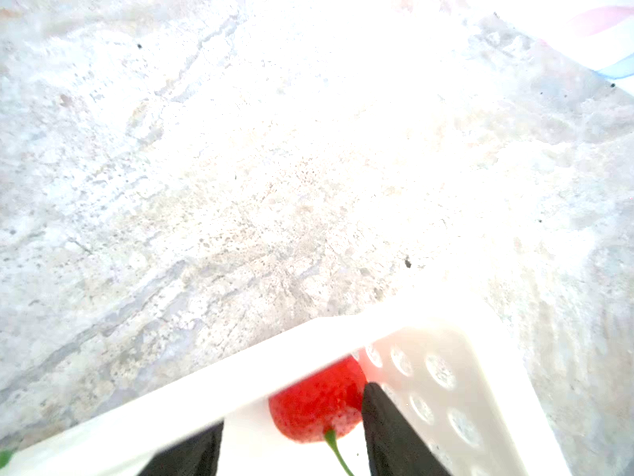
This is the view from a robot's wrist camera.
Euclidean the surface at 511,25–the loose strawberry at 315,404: 32.4 cm
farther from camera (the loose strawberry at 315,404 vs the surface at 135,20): the surface at 135,20
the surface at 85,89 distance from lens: 12.6 cm
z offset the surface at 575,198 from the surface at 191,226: 9.7 cm
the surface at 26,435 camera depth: 9.1 cm
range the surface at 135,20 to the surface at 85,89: 4.9 cm
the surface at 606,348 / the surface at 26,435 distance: 32.9 cm
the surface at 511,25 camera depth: 25.1 cm
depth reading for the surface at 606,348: 20.0 cm
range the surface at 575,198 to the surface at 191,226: 28.0 cm
